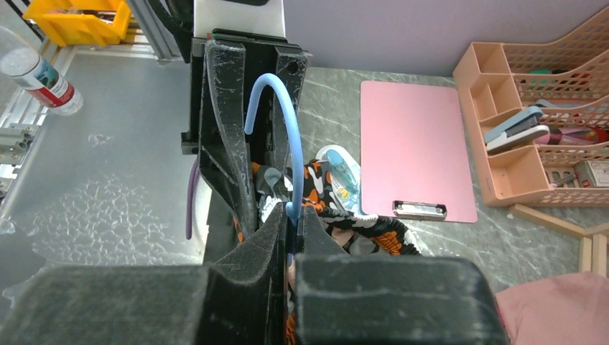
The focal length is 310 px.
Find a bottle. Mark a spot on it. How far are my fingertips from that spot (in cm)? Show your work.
Where the fingertips would meet: at (298, 210), depth: about 14.9 cm
Bottle: at (36, 76), depth: about 54.0 cm
Ahead = object depth - fingertip depth = 54.0 - 14.9 = 39.1 cm
Right of the fingertips: about -47.4 cm
Down from the fingertips: about -18.4 cm
Straight-line distance = sqrt(ahead^2 + right^2 + down^2) = sqrt(39.1^2 + (-47.4)^2 + (-18.4)^2) = 64.1 cm
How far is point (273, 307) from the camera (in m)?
0.062
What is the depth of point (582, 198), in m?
0.558
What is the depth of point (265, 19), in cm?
20.1
